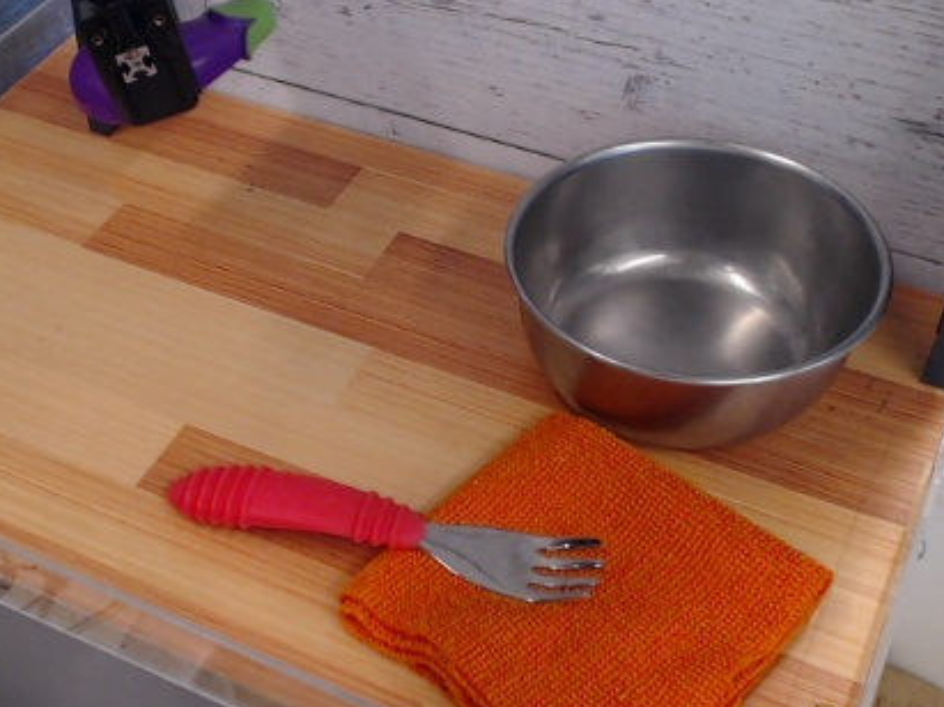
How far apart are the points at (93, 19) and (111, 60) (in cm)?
1.6
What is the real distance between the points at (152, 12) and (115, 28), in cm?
1.8
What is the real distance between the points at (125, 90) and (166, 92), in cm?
1.6
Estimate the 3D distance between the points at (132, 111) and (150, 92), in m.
0.009
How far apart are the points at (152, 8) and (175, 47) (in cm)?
1.6
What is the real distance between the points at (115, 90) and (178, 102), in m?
0.025
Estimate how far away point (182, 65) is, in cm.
44.9
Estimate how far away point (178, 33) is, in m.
0.439
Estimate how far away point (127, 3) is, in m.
0.409
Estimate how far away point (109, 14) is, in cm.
40.8
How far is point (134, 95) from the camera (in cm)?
46.2
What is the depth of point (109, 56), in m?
0.438
